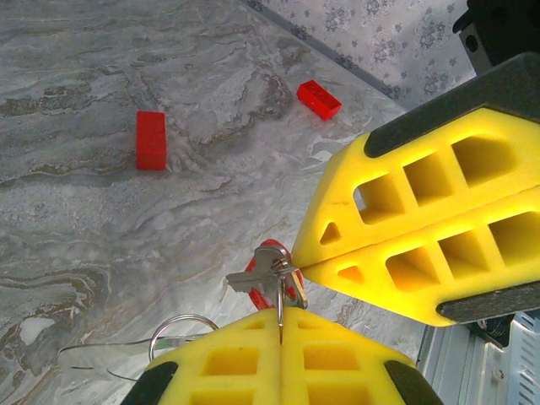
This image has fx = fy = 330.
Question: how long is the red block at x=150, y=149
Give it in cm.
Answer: Approx. 6.6 cm

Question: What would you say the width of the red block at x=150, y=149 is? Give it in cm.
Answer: Approx. 2.8 cm

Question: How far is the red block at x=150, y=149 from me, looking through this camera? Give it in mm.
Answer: Approx. 337 mm

